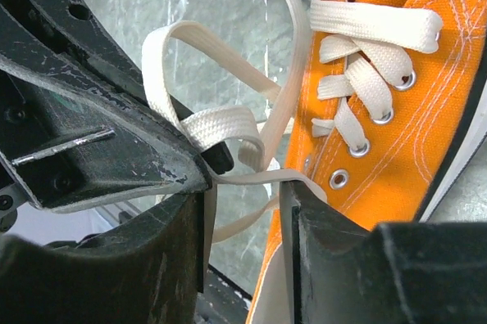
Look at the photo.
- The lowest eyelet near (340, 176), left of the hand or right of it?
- Should be right.
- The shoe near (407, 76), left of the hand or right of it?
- Should be right.
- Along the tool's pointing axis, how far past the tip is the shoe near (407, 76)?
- 2.4 centimeters or so.
